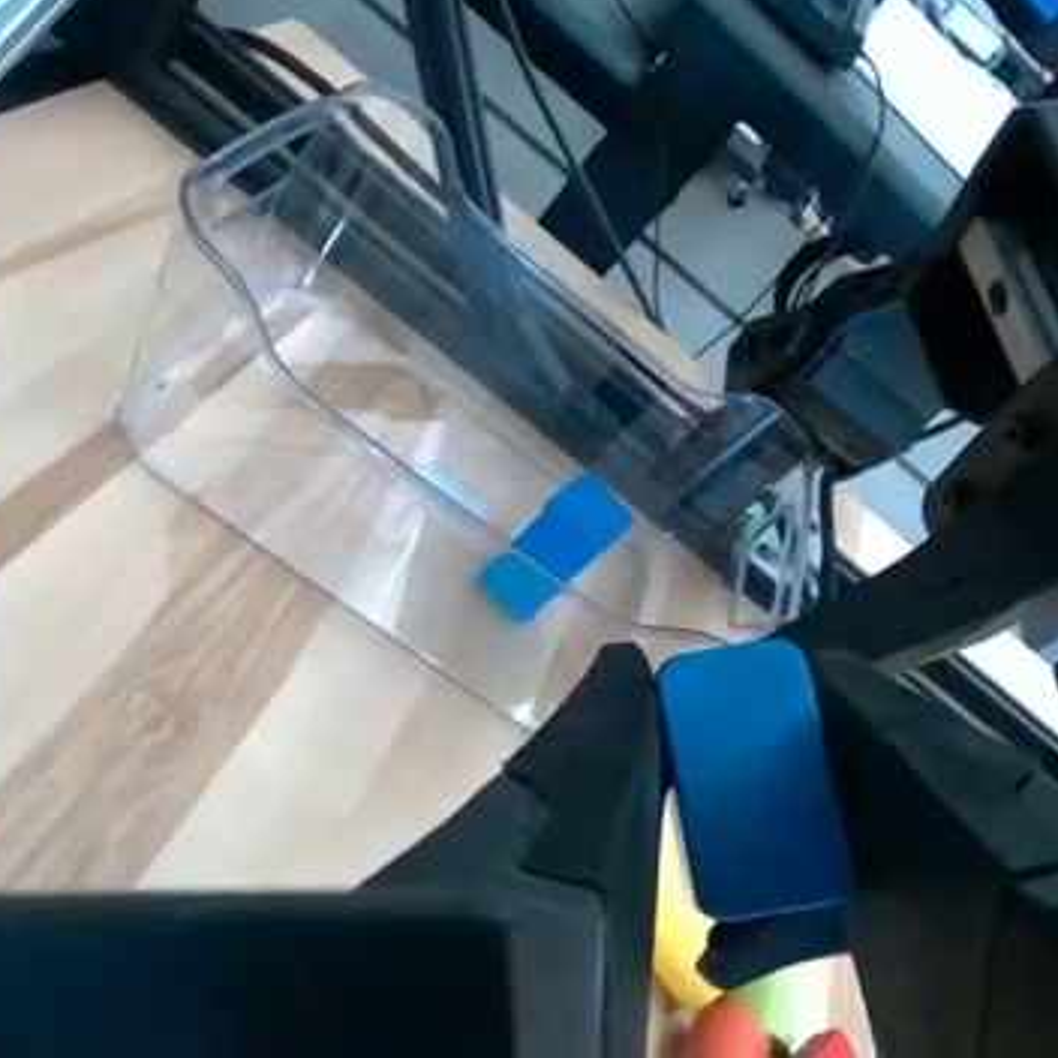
> Is the breadth of the small blue block seen at (761, 819) smaller than 1 in?
Options: Yes | No
Yes
